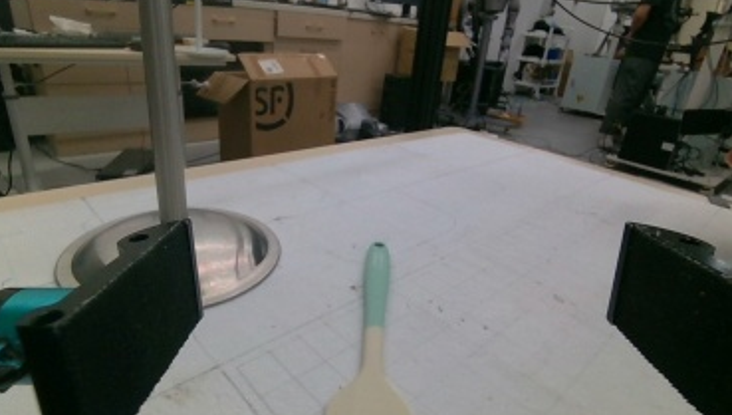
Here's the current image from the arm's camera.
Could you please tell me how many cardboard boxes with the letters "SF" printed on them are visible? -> There is one cardboard box with "SF" printed on it.
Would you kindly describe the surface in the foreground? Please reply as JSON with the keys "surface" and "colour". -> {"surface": "tabletop", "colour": "white"}
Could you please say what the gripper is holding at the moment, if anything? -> The gripper isn't holding anything; its jaws are open.
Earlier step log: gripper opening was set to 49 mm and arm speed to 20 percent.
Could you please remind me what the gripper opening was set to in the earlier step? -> The gripper opening was set to 49 mm.
Determine the additional camera distance of the surface at [443, 227] over the spatula at [367, 372]. [centimetres] Answer in a sentence. -> My estimate is 17.4 cm.
